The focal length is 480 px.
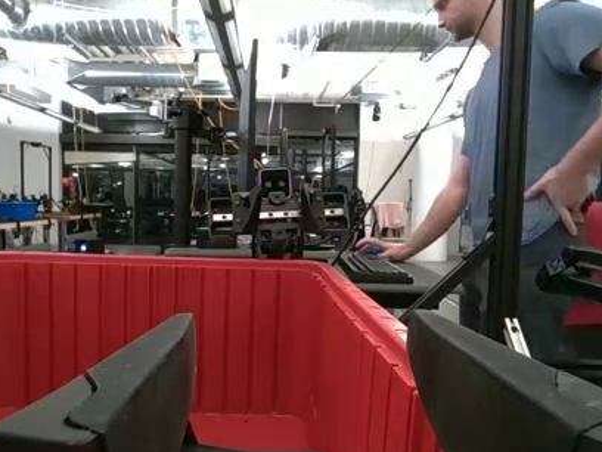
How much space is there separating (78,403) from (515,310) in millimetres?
831

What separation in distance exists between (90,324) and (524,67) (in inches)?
29.53

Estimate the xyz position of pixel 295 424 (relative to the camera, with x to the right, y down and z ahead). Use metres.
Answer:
(-0.007, 0.246, 0.585)

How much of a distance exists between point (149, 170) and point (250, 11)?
2.560 metres

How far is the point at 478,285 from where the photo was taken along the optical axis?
864mm

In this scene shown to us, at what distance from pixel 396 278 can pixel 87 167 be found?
6.109 m

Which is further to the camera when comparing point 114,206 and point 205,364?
point 114,206

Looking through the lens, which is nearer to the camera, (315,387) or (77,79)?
(315,387)

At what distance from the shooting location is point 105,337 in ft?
1.949

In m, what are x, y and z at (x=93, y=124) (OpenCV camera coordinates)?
(-2.956, -1.441, 6.575)

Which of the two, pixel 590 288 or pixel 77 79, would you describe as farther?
pixel 77 79

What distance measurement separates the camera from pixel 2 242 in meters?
4.912

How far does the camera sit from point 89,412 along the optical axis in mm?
59

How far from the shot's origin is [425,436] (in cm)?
20.6

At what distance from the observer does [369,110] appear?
648.9 cm

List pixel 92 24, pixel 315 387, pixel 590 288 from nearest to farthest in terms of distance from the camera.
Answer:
pixel 315 387 → pixel 590 288 → pixel 92 24

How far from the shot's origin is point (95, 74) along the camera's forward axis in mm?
6308

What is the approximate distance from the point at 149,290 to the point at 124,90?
6.664 m

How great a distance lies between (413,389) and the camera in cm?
22.0

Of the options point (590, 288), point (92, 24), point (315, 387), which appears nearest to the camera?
point (315, 387)

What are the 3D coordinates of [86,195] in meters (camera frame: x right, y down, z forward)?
(-3.016, -0.427, 6.441)

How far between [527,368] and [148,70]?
6990 millimetres

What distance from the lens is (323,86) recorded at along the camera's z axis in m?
6.285
